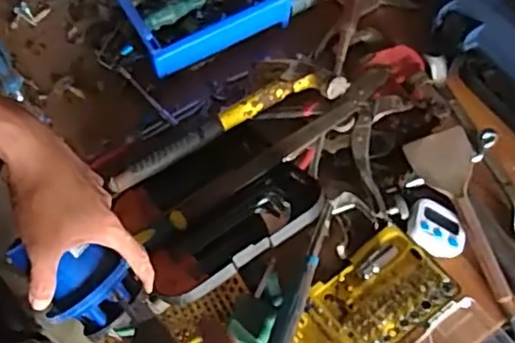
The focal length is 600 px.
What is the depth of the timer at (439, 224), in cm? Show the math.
Edges: (436, 201), (436, 258)
Physical size ≈ 6.6 cm
Apparent size = 258 - 201 = 57 px
Depth = focal length · physical size / apparent size = 600 · 6.6 / 57 = 69.5 cm
